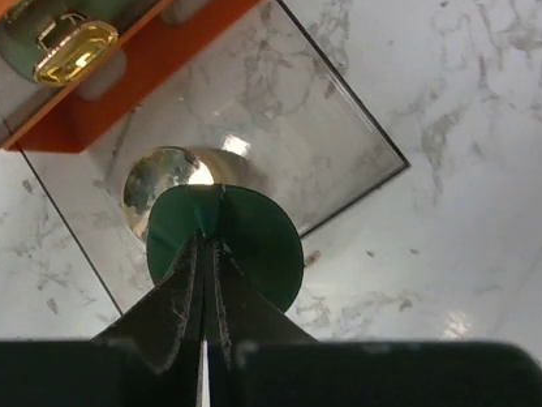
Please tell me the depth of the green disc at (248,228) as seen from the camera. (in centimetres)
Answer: Roughly 14.8 cm from the viewpoint.
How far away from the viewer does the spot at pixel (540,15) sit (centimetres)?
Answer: Estimated at 26.8 cm.
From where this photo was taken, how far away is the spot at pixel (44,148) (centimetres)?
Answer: Maybe 29.0 cm.
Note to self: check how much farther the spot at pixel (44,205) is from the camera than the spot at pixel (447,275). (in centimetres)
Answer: Something like 5.7 cm.
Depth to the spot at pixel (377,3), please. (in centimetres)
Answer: The camera is 28.5 cm from the spot at pixel (377,3).
